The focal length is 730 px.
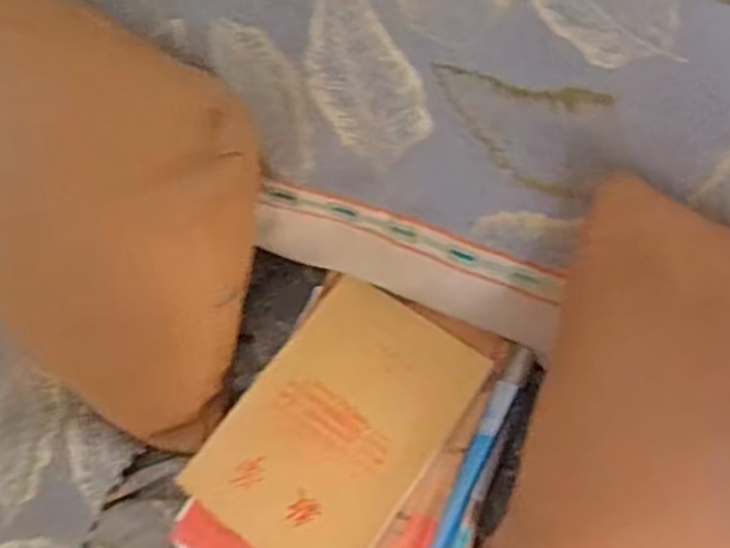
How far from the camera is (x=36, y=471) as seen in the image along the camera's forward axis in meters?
0.80

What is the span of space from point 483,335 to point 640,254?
0.866 feet

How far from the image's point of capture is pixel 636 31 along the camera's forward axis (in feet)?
1.67

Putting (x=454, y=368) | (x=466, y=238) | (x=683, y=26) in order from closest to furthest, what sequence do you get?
(x=683, y=26)
(x=466, y=238)
(x=454, y=368)

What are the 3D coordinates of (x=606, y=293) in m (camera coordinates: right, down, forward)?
(0.186, 0.015, 0.546)

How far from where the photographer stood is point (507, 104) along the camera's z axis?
22.96 inches

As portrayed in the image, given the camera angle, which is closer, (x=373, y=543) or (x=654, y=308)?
(x=654, y=308)

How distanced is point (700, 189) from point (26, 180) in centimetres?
62.2

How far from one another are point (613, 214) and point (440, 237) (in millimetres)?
182

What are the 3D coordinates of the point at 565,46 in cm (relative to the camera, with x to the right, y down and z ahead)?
(15.7, -17.8, 53.9)

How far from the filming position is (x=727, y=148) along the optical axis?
1.744ft

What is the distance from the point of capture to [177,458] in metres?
0.79

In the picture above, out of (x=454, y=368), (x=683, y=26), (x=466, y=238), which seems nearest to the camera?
(x=683, y=26)

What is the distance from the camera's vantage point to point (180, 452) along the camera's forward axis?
79.3 cm

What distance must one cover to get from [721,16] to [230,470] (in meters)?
0.58

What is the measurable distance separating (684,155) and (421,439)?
363mm

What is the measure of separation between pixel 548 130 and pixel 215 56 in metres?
0.32

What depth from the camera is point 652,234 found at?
50.8 centimetres

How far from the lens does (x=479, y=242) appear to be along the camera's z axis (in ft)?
2.12

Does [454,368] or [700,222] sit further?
[454,368]

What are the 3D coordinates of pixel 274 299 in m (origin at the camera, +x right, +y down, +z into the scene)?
(-0.099, 0.027, 0.854)

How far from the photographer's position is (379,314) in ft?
2.55
